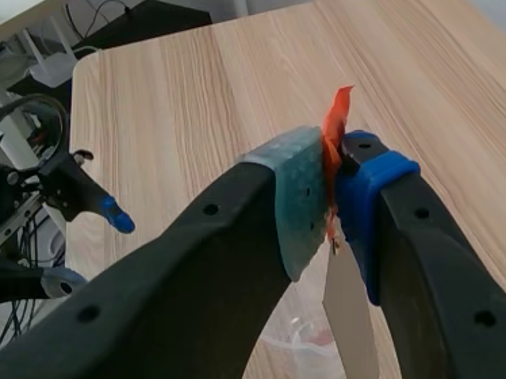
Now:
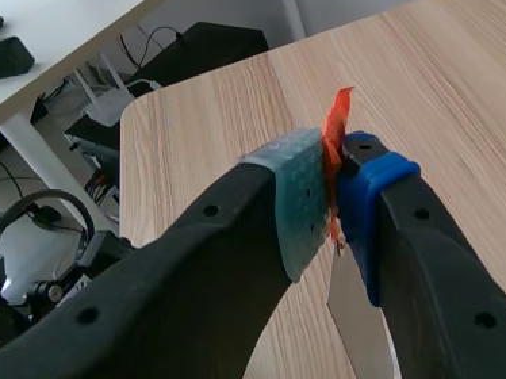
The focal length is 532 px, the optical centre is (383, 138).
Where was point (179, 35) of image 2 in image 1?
[127, 10]
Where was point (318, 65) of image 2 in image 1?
[255, 41]
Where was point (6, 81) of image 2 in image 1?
out of view
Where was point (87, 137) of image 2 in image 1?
[30, 95]
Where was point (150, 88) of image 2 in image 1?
[96, 56]
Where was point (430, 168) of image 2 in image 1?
hidden
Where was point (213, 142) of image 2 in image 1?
[157, 96]
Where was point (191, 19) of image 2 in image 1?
out of view
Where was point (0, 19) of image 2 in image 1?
out of view
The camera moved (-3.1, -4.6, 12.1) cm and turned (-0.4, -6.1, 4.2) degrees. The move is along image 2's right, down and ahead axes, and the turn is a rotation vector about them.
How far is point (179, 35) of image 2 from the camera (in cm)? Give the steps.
In image 1: (127, 10)
Lens distortion: small
Without the rotation = (127, 10) rotated by (0.4, 6.1, -4.2) degrees = (185, 28)
Shift in y = 28 - 35 = -7 px, too small to triangulate
Depth ≈ 133.1 cm
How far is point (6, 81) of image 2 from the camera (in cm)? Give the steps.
In image 1: out of view, so can't triangulate
Depth ≈ 77.7 cm
